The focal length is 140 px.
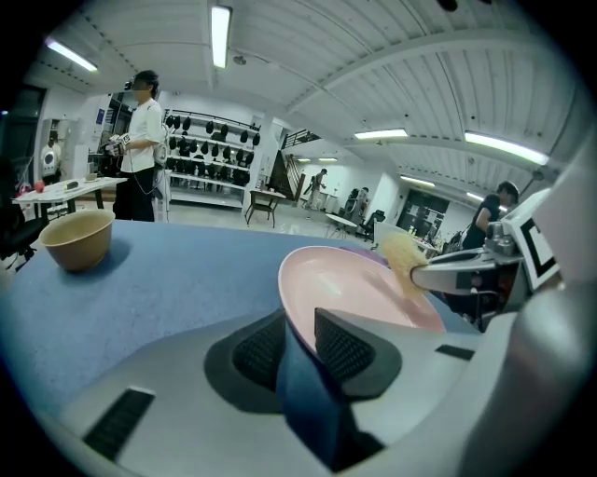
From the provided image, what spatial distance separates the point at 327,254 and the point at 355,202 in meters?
4.132

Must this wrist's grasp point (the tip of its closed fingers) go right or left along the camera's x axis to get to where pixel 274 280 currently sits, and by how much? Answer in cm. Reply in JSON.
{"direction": "left", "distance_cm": 4.2}

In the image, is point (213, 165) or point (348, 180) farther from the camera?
point (348, 180)

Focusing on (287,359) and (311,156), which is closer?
(287,359)

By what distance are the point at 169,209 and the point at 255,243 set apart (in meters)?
3.087

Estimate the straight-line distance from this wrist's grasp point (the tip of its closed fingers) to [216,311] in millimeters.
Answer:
93

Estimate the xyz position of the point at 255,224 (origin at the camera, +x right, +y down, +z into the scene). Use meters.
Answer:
(-0.849, -0.263, 2.680)

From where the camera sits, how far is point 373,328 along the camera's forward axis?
68 millimetres

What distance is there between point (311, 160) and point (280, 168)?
1202mm

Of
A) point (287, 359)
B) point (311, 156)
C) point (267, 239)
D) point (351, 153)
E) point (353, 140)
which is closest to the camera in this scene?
point (287, 359)

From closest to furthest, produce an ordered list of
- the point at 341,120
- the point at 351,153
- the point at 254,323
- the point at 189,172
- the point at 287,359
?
the point at 254,323, the point at 287,359, the point at 189,172, the point at 341,120, the point at 351,153

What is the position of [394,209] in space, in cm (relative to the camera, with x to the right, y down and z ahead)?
(347.8, -107.0, 450.8)

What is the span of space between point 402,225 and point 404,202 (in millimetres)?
890

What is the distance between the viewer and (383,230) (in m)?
0.696

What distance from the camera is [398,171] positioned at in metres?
3.777

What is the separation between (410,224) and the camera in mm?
4242

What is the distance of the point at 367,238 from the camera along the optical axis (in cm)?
407.6

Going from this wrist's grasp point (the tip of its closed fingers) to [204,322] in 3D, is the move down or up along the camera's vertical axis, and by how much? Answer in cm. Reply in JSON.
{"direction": "down", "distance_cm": 2.5}

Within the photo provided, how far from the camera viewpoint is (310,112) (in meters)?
2.732

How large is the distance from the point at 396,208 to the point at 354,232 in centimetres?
222.2

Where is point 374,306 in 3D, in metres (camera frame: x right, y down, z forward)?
(0.115, 0.103, 0.187)

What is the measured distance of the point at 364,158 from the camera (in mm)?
4085

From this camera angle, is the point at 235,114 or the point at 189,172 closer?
the point at 189,172

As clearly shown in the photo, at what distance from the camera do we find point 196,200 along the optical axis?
248.6 centimetres

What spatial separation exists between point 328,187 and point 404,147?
2774 mm

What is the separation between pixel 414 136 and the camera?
2.046 meters

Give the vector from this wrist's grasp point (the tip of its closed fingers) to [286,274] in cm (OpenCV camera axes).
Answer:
(-2.3, -0.7, 6.6)
